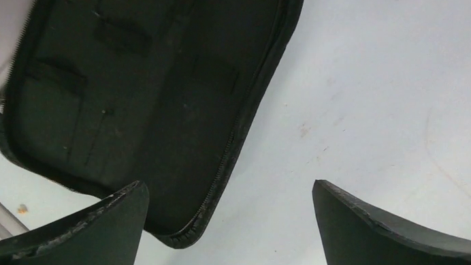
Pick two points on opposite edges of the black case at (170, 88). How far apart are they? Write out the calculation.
Physical span ≈ 18.5 cm
Opposite edges: (27, 25), (250, 123)
Apparent span = √((250 − 27)² + (123 − 25)²) = 244 px
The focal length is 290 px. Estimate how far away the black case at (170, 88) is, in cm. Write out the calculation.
Distance = focal length × physical span ÷ apparent span = 290 × 18.5 ÷ 244 = 22.0 cm
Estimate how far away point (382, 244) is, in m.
0.080
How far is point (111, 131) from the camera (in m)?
0.240
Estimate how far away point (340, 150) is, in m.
0.246
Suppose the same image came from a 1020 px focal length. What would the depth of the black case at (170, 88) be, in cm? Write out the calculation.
Distance = focal length × physical span ÷ apparent span = 1020 × 18.5 ÷ 244 = 77.3 cm
